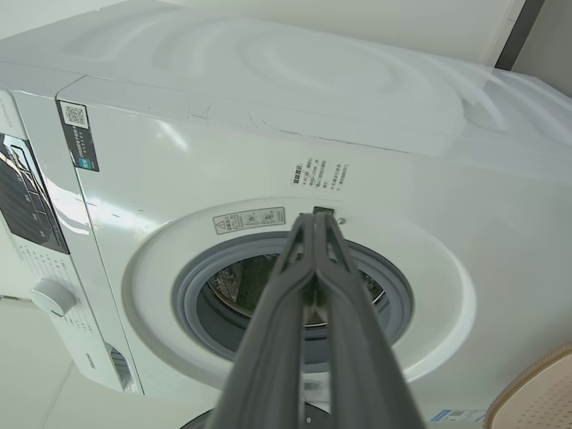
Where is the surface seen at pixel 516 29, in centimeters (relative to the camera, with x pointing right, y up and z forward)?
(54.0, 43.6, 70.5)

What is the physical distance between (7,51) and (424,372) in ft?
2.267

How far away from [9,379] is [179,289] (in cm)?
100.0

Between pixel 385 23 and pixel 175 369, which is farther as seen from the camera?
pixel 385 23

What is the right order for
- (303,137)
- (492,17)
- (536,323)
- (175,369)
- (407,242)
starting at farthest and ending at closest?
(492,17) > (175,369) > (536,323) > (407,242) > (303,137)

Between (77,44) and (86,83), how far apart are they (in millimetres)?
106

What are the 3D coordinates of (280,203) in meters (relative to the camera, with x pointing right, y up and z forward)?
(-0.006, 0.013, 0.349)

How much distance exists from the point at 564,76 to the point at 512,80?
9.7 cm

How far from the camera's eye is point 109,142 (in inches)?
11.68

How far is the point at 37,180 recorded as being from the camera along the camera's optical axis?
0.339 meters

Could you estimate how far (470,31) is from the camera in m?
0.723

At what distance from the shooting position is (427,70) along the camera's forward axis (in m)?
0.571

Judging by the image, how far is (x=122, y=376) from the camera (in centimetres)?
61.4

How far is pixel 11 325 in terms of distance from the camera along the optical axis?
1.171 m

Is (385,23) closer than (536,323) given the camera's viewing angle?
No

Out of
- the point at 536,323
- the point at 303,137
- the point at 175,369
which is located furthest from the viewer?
the point at 175,369

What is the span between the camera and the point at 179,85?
0.318 m

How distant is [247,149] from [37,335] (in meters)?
1.259

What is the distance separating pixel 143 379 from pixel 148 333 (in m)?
0.139

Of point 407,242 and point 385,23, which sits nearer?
point 407,242

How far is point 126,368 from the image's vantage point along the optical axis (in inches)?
23.42

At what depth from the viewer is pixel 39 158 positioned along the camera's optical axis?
32.0 centimetres

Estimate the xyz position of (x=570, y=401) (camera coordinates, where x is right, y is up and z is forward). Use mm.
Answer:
(425, -282, 450)
